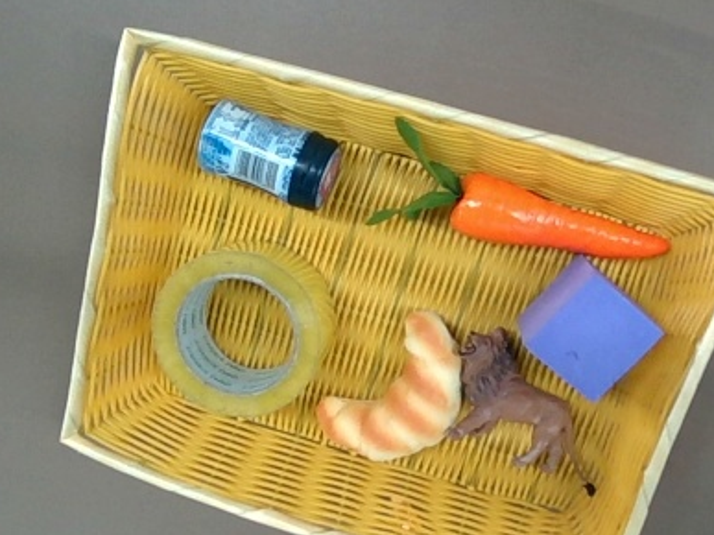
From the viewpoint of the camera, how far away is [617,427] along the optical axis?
1.534 ft

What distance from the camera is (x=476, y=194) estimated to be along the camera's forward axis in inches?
17.38

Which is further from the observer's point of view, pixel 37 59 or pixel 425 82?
pixel 37 59

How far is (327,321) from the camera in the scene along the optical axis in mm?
487

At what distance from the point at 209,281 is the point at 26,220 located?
0.547ft

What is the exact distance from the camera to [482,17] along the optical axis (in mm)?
461

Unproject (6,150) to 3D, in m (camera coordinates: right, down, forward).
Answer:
(-0.245, -0.082, 0.540)

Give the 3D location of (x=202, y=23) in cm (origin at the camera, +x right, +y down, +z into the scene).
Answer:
(-10.1, -16.1, 49.7)

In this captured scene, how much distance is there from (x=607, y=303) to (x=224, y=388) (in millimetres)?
255

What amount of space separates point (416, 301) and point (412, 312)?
0.012 metres

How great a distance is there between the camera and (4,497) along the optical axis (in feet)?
1.939

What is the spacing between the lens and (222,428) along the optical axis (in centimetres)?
53.3

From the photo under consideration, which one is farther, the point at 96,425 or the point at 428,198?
the point at 96,425

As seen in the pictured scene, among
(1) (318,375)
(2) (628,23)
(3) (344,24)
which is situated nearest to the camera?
(2) (628,23)

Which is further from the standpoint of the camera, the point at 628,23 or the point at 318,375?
the point at 318,375

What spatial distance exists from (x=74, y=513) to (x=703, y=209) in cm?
51.7

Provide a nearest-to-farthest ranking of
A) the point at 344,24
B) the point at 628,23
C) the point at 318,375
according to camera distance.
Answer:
the point at 628,23
the point at 344,24
the point at 318,375

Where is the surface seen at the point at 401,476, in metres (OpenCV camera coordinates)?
(0.032, 0.153, 0.512)

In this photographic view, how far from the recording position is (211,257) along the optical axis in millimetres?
466

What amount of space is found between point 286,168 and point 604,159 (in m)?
0.188

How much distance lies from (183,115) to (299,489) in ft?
0.862

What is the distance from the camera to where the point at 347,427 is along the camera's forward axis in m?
0.495

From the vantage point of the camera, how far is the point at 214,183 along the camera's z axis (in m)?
0.509
